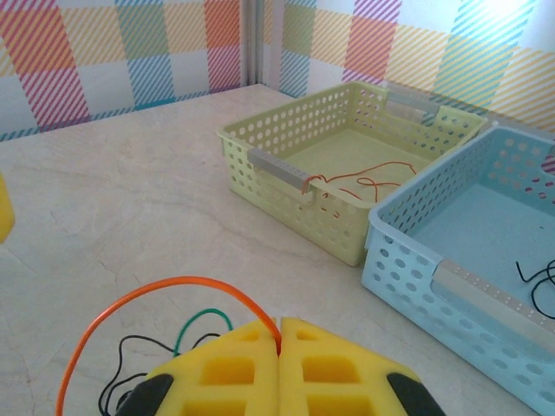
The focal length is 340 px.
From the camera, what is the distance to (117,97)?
64.9 cm

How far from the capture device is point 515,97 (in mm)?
445

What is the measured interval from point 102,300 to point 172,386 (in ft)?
0.88

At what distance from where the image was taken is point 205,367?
0.07m

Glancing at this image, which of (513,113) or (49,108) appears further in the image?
(49,108)

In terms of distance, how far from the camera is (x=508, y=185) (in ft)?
1.41

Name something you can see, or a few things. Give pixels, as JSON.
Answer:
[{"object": "loose orange wire", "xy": [364, 182]}]

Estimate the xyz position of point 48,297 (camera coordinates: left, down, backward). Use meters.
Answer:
(0.194, 0.076, -0.291)

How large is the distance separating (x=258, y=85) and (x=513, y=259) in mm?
605

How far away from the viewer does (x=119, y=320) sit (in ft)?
0.91

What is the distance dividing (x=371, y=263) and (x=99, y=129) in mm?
488

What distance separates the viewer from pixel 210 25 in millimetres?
700

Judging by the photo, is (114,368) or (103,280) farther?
(103,280)

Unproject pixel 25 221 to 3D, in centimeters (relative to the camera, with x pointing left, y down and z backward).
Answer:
(27.0, 1.3, -36.8)

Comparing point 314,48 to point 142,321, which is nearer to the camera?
point 142,321

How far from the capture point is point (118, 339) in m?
0.26

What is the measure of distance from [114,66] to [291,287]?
546 mm

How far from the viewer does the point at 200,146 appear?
521 millimetres
